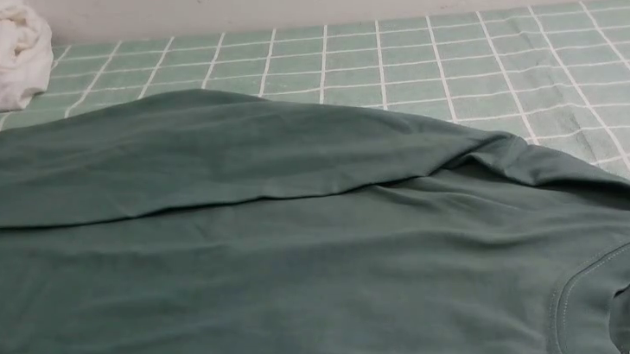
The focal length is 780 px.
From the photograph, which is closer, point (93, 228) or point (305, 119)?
point (93, 228)

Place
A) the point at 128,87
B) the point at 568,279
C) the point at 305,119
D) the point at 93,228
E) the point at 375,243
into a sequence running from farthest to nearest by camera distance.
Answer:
the point at 128,87 → the point at 305,119 → the point at 93,228 → the point at 375,243 → the point at 568,279

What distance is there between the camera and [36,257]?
1.512ft

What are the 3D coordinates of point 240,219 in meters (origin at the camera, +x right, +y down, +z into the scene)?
(-0.044, 0.026, 0.474)

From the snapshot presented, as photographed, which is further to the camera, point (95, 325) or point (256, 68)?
point (256, 68)

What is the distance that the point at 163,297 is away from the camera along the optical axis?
0.415 m

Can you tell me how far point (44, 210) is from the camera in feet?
1.654

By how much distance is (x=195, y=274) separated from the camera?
429 millimetres

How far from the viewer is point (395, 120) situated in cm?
54.5

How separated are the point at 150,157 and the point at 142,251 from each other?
4.74 inches

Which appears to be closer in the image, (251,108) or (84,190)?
(84,190)

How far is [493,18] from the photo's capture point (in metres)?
0.732

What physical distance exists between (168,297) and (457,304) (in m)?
0.149

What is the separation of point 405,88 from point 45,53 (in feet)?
1.119

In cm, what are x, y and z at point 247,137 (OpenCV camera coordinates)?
(-4.7, -2.7, 56.7)

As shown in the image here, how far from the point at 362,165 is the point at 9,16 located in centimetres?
40.9

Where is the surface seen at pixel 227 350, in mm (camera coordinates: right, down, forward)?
(-41, 82, 372)

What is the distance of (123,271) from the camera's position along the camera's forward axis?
1.444 ft

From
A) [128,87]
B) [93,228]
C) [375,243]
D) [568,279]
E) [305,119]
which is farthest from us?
[128,87]

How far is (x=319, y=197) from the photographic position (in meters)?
0.485

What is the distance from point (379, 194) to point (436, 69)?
200 millimetres

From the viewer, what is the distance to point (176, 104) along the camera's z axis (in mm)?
622

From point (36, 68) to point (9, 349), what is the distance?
1.261 ft
